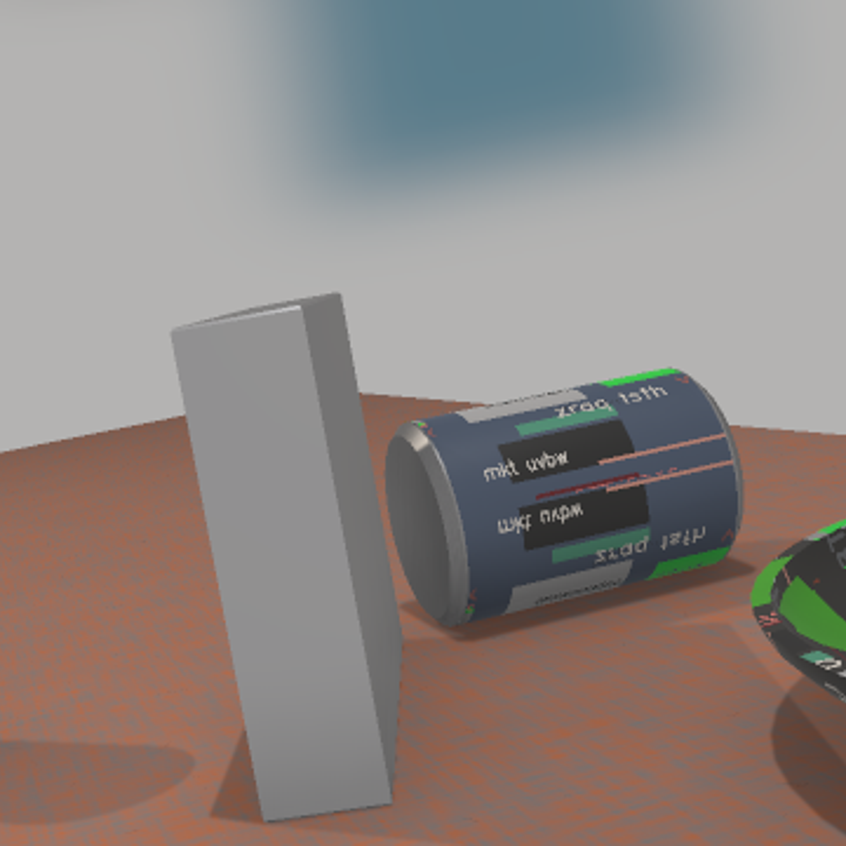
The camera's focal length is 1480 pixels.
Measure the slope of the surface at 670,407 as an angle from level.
Approximately 44°.
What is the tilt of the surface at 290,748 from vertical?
Approximately 0°.
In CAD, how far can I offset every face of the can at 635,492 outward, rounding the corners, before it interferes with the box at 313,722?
Approximately 1.3 centimeters.
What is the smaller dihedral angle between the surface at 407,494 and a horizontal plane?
Approximately 90°.
